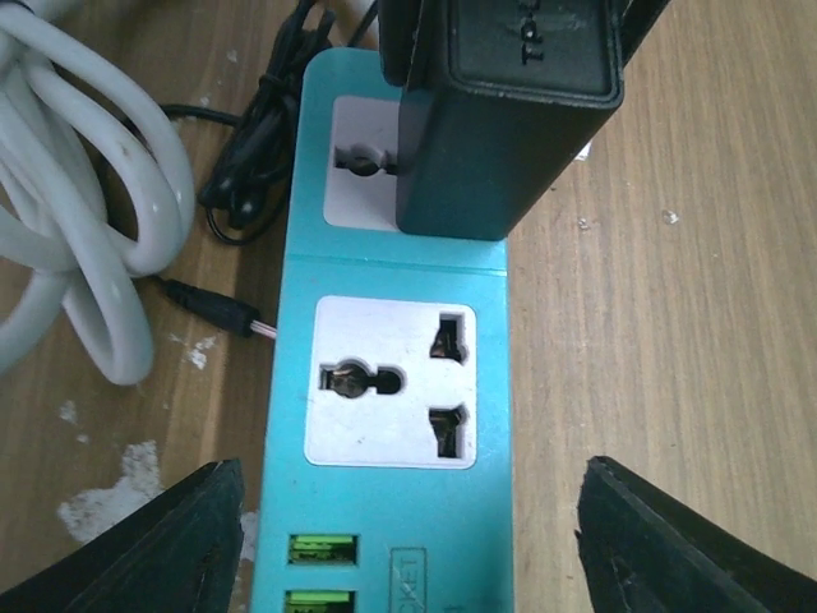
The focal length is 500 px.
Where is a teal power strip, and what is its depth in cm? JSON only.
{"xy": [396, 537], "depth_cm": 9.4}
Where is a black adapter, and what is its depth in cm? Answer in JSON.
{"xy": [512, 83], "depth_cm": 6.6}
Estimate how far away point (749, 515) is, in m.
0.131
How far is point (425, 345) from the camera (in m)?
0.105
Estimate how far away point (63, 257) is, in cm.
10.7
